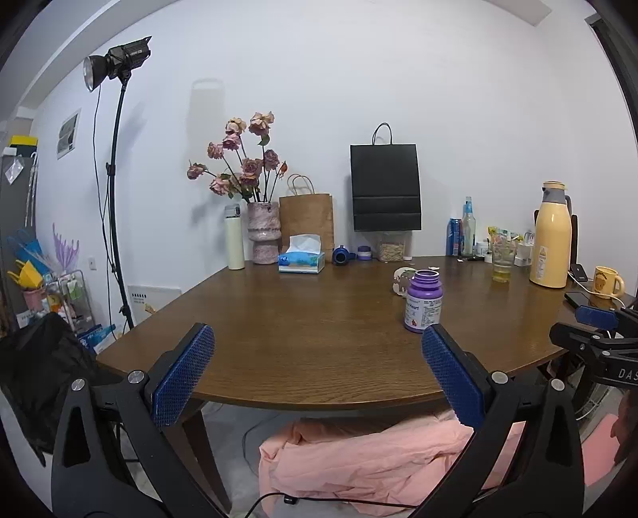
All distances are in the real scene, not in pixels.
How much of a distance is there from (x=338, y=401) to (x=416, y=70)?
4.091ft

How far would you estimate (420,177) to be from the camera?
937 mm

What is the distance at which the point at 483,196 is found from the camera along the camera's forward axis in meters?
0.93

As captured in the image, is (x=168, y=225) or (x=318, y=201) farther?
(x=168, y=225)

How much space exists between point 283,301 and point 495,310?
0.48m

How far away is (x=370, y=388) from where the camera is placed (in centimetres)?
25.7

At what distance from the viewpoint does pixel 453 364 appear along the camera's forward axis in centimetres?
7.6

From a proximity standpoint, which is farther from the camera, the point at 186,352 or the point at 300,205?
the point at 300,205

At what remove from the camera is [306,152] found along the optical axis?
0.94 m

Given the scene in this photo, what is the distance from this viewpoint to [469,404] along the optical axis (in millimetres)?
60

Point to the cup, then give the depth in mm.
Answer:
[402,280], 530 mm

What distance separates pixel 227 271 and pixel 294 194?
40.8 centimetres

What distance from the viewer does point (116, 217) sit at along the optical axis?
103.8cm

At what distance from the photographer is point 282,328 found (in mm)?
419

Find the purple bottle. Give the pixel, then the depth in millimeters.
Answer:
(424, 301), 367 millimeters

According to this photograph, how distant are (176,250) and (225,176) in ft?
1.59

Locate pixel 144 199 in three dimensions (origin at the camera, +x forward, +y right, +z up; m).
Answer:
(1.015, -0.896, 0.279)

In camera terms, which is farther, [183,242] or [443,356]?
[183,242]

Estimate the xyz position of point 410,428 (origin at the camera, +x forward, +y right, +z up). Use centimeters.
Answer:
(24.7, 12.2, -23.1)
